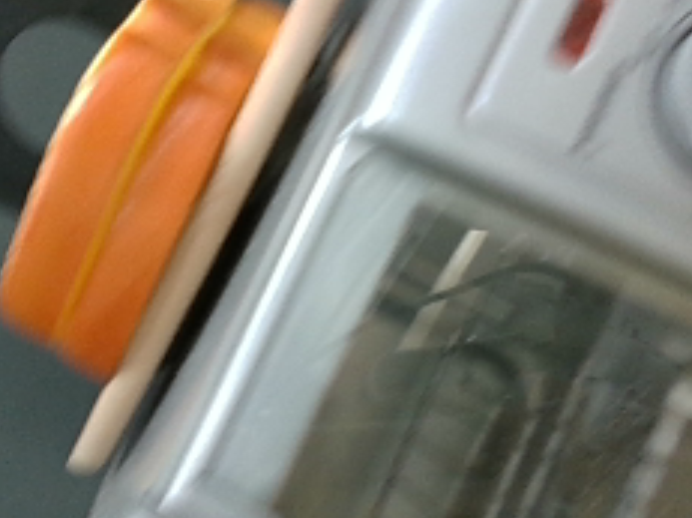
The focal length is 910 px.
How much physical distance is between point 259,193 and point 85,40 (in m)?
0.174

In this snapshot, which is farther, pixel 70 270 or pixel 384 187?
pixel 70 270

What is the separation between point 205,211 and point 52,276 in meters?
0.047

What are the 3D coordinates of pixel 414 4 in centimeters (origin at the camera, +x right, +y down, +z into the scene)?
(1.6, -5.9, 21.2)

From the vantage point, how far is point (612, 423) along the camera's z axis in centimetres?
20.8

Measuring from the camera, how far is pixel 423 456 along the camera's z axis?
8.09 inches

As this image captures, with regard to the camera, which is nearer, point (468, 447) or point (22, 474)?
point (468, 447)

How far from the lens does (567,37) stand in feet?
0.668

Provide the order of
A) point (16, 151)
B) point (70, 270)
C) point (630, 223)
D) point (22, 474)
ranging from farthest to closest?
point (22, 474) > point (16, 151) > point (70, 270) > point (630, 223)

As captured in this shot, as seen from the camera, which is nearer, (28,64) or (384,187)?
(384,187)

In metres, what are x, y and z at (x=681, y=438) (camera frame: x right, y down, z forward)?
(0.075, 0.040, 0.209)

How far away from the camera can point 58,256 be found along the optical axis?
9.89 inches

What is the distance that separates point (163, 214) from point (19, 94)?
0.195 meters

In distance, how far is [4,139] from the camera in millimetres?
375

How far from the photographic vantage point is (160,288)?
10.18 inches

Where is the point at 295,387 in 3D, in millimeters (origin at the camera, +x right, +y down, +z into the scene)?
(-11, 28, 202)

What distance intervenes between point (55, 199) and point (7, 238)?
26.9 centimetres

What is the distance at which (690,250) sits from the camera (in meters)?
0.200

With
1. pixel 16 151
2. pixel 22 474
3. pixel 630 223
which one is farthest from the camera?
pixel 22 474

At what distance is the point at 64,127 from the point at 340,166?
8.3cm

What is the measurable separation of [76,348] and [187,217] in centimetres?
5.5

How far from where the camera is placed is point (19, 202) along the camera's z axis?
38.7 centimetres

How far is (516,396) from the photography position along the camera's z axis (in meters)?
0.206
